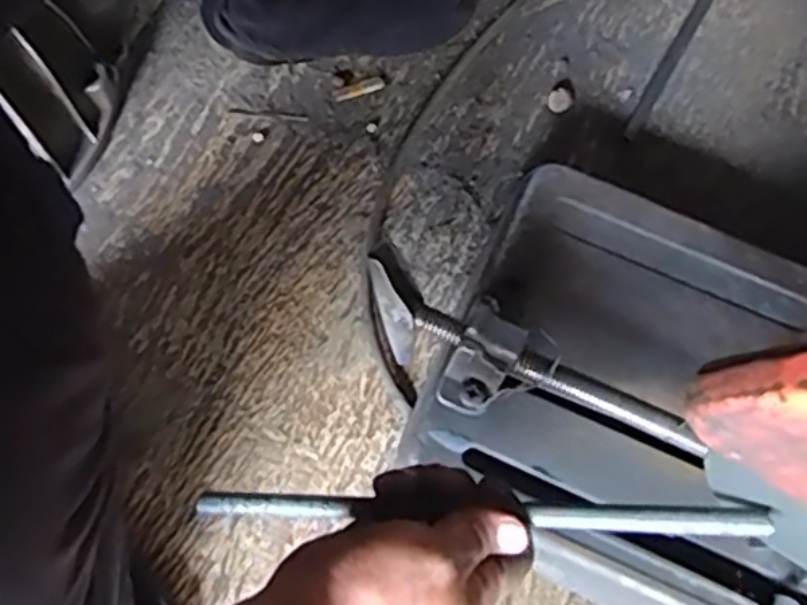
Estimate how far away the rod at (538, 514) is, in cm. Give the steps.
Endpoints: (194, 506), (772, 525)
Real size ≈ 29.0 cm
Apparent size = √((772 − 194)² + (525 − 506)²) = 578 px
Focal length ≈ 830 px
Depth = focal length × real size ÷ apparent size = 830 × 29.0 ÷ 578 = 41.6 cm
